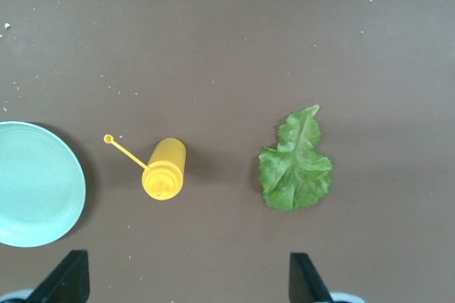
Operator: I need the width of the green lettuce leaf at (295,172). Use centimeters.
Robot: ~9.6 cm
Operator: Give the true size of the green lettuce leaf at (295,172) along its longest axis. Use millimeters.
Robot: ~138 mm
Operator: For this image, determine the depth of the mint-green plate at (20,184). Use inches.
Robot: ~21.1 in
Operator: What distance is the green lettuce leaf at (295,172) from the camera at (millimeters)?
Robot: ~533 mm
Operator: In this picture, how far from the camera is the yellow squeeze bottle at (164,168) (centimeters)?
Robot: ~38.8 cm
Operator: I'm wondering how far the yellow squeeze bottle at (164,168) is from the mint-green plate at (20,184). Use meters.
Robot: ~0.292 m
